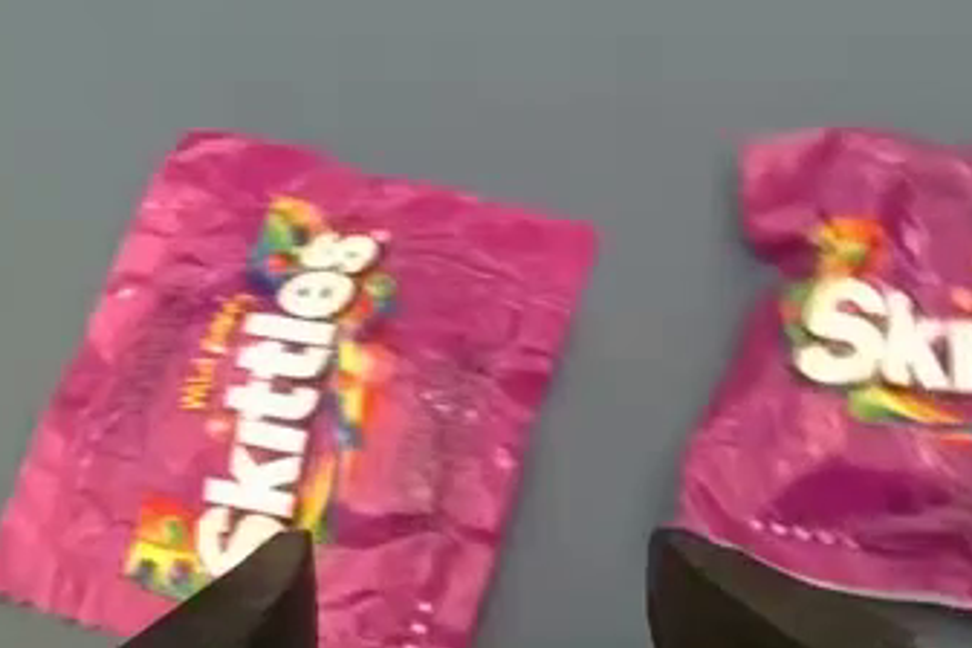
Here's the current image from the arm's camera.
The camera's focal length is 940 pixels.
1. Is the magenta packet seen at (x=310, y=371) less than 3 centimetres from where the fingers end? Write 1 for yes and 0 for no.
0
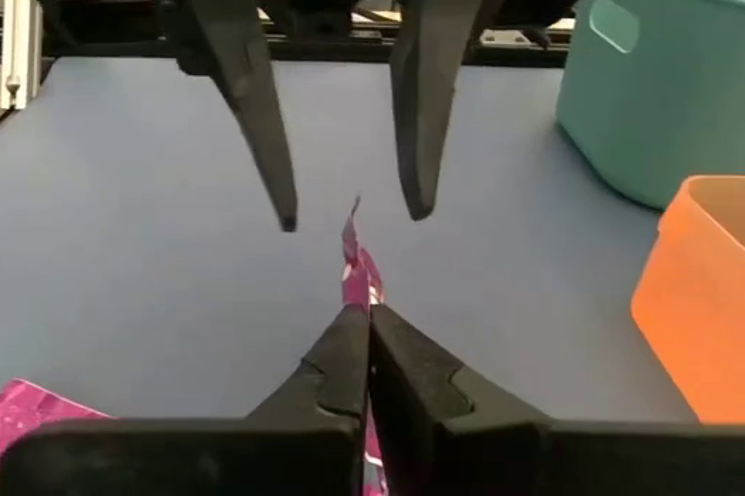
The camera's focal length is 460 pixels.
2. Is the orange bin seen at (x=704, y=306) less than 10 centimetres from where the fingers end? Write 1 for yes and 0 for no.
0
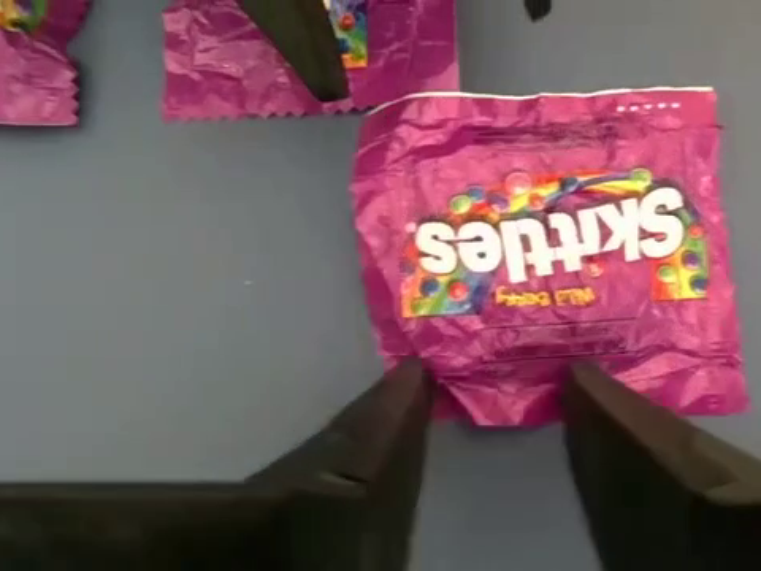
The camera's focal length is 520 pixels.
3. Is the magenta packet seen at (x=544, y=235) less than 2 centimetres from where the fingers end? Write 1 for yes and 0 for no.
0
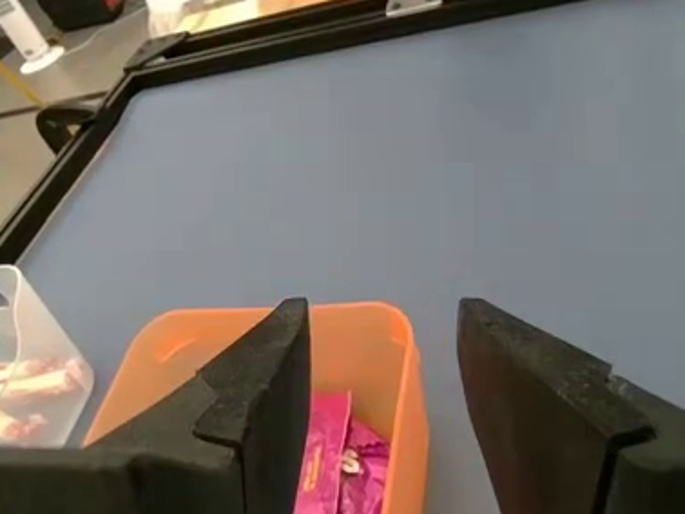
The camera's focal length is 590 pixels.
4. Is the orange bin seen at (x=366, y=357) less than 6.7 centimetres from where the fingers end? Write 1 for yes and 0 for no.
0
